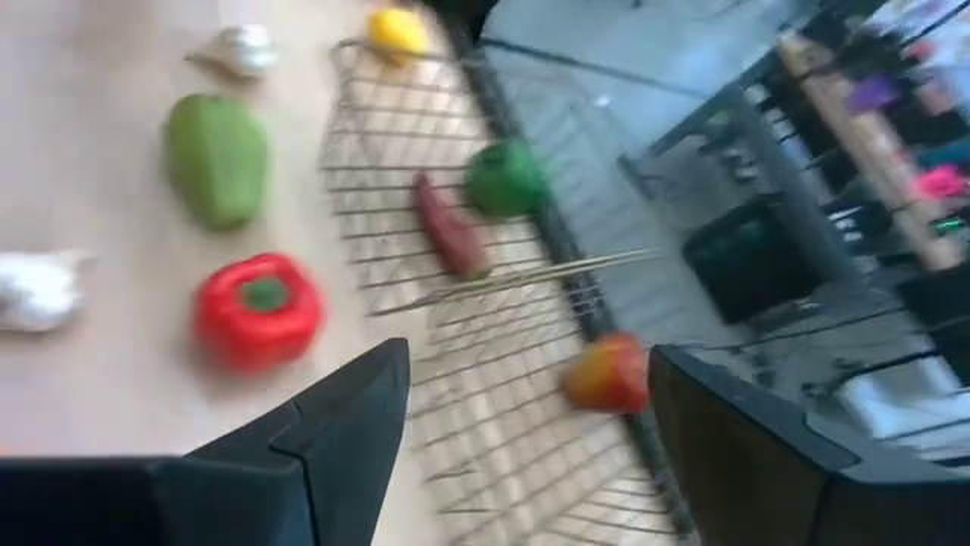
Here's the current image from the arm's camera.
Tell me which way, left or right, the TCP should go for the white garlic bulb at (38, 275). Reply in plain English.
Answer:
Relative to the gripper, the white garlic bulb at (38, 275) is on the left.
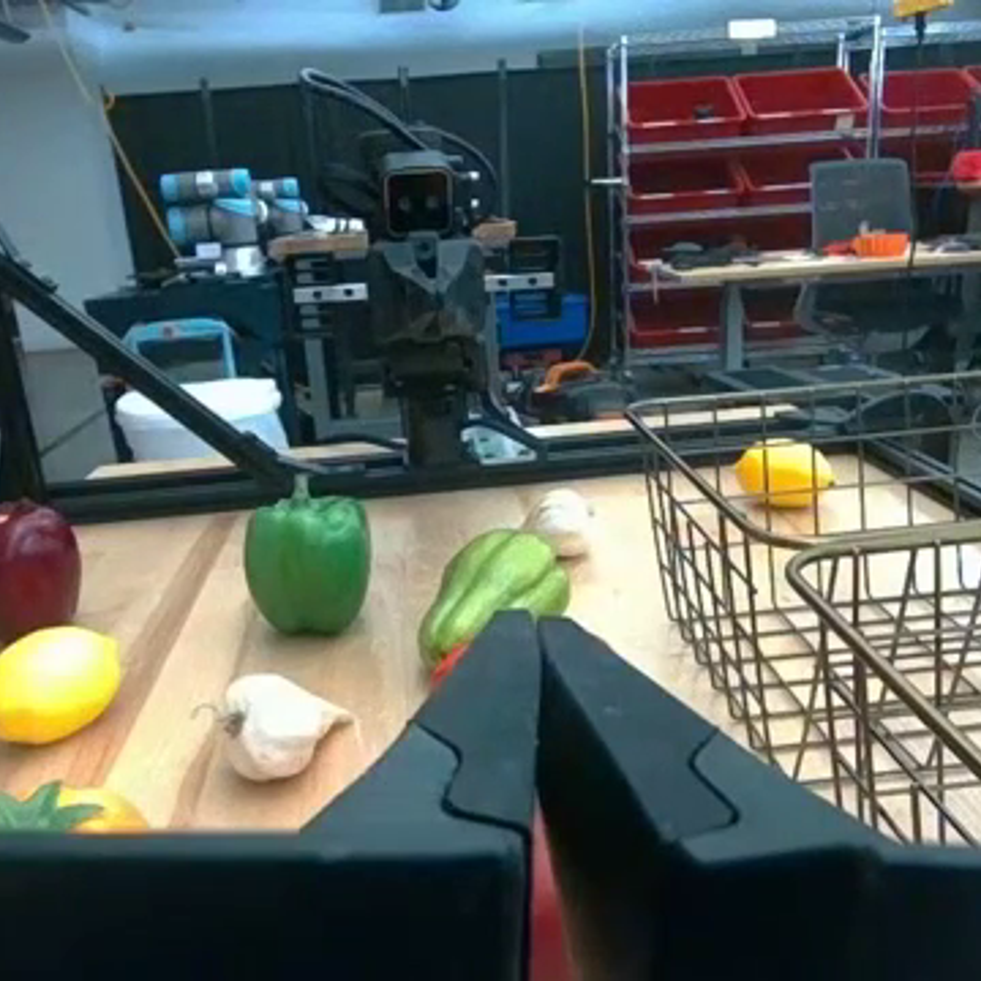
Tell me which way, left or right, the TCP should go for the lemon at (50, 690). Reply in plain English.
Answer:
Relative to the gripper, the lemon at (50, 690) is on the left.
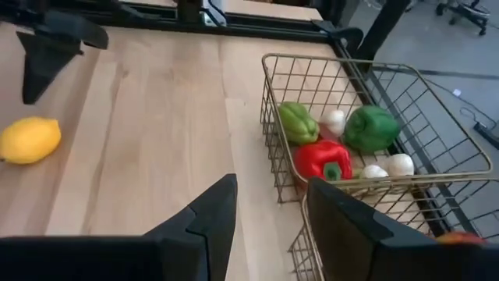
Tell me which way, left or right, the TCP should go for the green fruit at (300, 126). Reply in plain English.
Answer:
Relative to the gripper, the green fruit at (300, 126) is on the right.
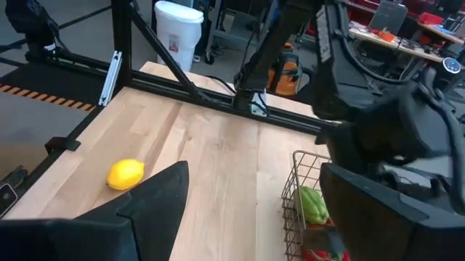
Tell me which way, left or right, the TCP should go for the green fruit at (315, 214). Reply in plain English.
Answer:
Relative to the gripper, the green fruit at (315, 214) is on the right.
